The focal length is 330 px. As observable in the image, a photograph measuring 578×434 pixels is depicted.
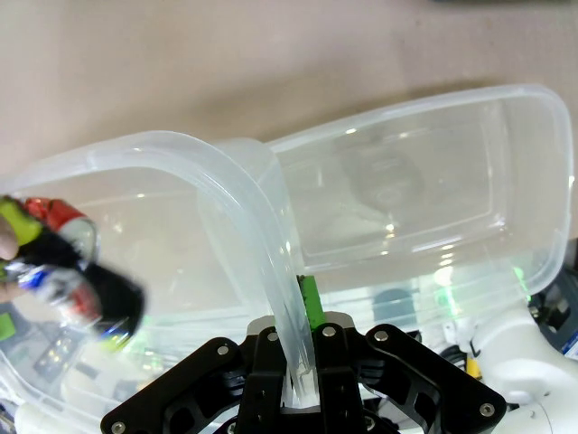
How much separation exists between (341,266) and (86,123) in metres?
0.36

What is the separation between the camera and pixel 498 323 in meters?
0.40

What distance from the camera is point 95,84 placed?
31.3 centimetres

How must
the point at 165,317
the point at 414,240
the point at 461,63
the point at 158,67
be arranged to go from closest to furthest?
the point at 461,63 → the point at 158,67 → the point at 414,240 → the point at 165,317

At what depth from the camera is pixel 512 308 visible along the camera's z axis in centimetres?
40.1

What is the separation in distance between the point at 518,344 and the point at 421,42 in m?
0.40

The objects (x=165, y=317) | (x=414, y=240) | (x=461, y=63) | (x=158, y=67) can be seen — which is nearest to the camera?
(x=461, y=63)

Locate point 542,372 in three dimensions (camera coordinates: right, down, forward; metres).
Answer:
(0.333, 0.196, 0.304)

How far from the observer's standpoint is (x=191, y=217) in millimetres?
371

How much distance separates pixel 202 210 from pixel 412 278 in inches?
10.53

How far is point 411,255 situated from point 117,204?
0.37 meters

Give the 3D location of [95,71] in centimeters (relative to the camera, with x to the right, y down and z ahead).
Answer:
(-22.6, -17.7, 30.6)

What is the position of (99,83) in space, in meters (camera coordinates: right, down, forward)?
(-0.221, -0.163, 0.312)

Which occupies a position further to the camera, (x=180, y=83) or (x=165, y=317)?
(x=165, y=317)

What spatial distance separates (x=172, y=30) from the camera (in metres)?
0.28

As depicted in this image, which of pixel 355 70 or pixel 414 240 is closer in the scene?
pixel 355 70

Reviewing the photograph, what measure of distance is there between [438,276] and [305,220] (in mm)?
185

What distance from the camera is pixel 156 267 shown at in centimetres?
42.3

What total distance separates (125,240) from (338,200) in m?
0.29

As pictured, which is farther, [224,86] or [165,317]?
[165,317]

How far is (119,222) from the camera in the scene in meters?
0.40

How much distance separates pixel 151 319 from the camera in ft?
1.57

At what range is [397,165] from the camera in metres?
0.32
